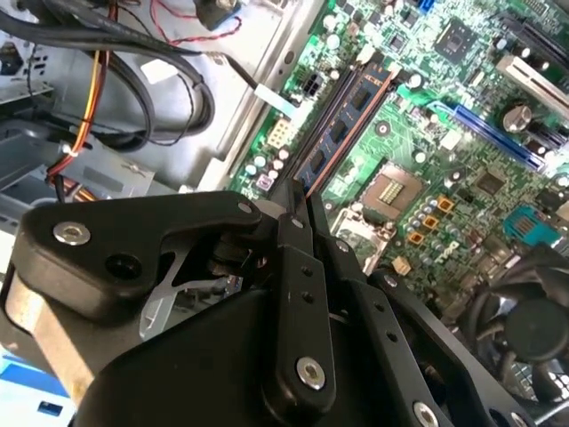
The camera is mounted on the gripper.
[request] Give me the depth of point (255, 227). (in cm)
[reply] roughly 10.8 cm
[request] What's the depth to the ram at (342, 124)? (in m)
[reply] roughly 0.257 m
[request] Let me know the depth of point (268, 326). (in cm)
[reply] roughly 7.6 cm
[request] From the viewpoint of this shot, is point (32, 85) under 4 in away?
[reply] no
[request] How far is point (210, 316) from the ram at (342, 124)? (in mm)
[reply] roughly 211 mm
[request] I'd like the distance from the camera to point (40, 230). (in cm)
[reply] roughly 6.5 cm
